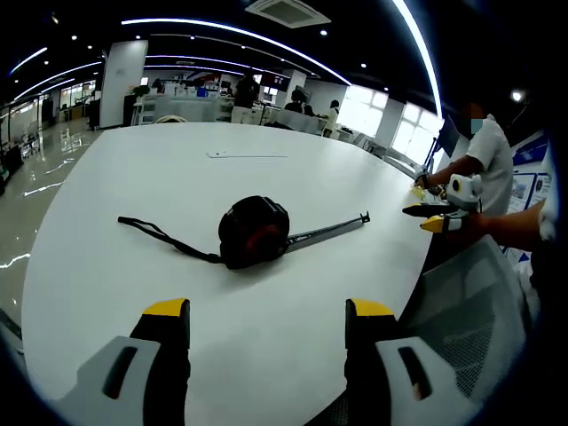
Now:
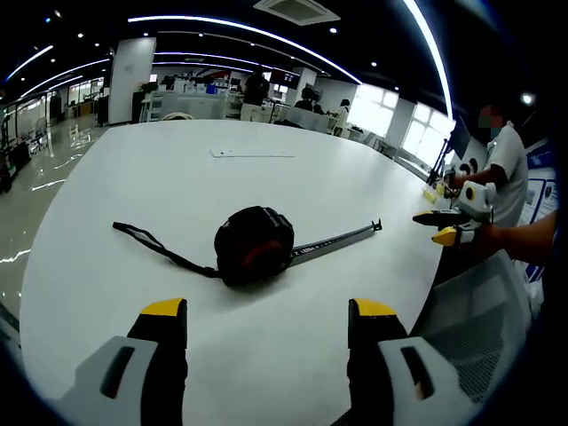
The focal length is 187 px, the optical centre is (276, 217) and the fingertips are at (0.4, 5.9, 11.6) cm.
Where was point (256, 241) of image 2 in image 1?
[257, 227]
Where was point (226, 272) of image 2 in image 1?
[229, 258]
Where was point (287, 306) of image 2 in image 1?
[285, 291]
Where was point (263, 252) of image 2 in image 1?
[264, 236]
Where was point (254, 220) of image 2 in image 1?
[254, 208]
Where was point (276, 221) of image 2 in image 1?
[274, 208]
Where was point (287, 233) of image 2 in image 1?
[283, 219]
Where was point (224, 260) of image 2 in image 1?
[227, 246]
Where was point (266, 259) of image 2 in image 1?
[266, 242]
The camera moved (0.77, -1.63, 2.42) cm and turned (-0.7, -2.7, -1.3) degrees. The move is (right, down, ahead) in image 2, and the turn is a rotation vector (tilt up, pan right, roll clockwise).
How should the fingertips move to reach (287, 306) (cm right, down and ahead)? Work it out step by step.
Match in image 1: (285, 291)
Lens distortion: too large to triangulate
Estimated depth ≈ 19.6 cm
Right of the camera ≈ 1.2 cm
Down from the camera ≈ 10.2 cm
From the fingertips = (right, down, depth) - fingertips = (1.2, 10.2, 19.6) - (0.4, 5.9, 11.6) = (0.8, 4.3, 8.0) cm
Would the fingertips close on that exact spot? no
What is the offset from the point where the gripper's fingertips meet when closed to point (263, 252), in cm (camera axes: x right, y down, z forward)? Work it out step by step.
Match in image 1: (264, 236)
Lens distortion: small
Without the rotation = (264, 236) rotated by (0.7, 2.7, 1.3) degrees = (272, 233)
Disparity in y = 233 - 252 = -19 px
Pixels from centre = 233 - 217 = 16 px
Depth = (focal length × move down - pixels from centre × move ahead) / disparity = (187 × (-1.63) - 16 × 2.42) / (-19) = (-304.81 - 38.72) / (-19) = -343.53 / (-19) = 18.1 cm
Right of the camera = (x - centre x) × depth / focal length = (263 - 276) × 18.1 / 187 = -1.3 cm
Down from the camera = (y - centre y) × depth / focal length = (252 - 217) × 18.1 / 187 = 3.4 cm
From the fingertips = (right, down, depth) - fingertips = (-1.3, 3.4, 18.1) - (0.4, 5.9, 11.6) = (-1.7, -2.5, 6.5) cm
Would the fingertips close on that exact spot? no
